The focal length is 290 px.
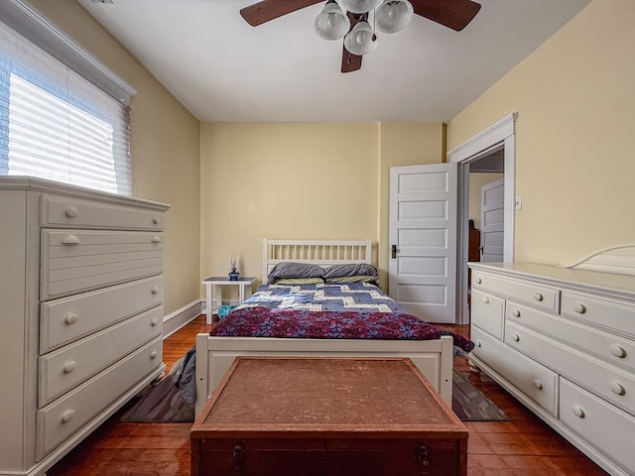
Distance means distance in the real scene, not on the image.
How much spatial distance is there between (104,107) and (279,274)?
2.06 metres

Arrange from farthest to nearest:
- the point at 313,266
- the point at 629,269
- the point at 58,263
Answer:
the point at 313,266 → the point at 629,269 → the point at 58,263

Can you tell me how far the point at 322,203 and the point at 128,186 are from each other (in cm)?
210

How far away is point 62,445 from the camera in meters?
1.21

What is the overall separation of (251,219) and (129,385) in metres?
2.35

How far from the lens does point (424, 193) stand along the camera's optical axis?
11.2ft

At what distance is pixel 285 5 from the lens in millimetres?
1593

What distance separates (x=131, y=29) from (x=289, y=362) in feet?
8.12

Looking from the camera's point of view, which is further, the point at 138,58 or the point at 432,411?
the point at 138,58

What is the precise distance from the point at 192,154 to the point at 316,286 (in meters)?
2.17

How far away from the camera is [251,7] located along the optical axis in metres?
1.60

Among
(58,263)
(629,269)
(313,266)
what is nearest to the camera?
(58,263)

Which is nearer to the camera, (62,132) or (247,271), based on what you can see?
(62,132)

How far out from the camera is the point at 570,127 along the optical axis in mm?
1907

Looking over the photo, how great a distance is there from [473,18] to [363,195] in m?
2.11

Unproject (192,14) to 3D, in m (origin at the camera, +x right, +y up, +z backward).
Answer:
(-0.81, 1.46, -1.89)

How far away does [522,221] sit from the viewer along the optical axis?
2.34 meters

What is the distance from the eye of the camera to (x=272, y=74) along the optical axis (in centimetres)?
257

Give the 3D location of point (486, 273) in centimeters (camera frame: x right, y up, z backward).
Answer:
(119, -25, -205)

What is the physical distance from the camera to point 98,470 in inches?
50.3

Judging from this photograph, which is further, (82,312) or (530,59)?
(530,59)

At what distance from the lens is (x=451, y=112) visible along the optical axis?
131 inches

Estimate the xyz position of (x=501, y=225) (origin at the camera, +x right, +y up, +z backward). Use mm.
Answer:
(2838, 191, -4477)
